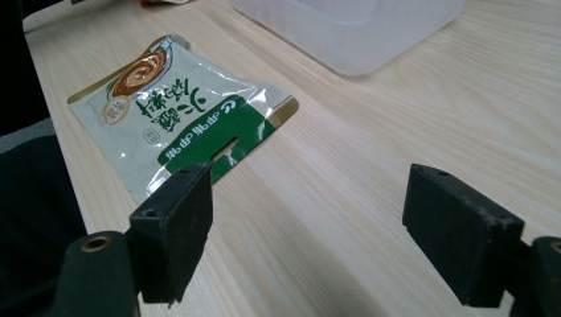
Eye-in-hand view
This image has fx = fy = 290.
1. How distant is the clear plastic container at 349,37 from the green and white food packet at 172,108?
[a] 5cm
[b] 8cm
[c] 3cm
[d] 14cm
d
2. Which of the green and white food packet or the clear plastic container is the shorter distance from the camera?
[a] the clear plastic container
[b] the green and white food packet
a
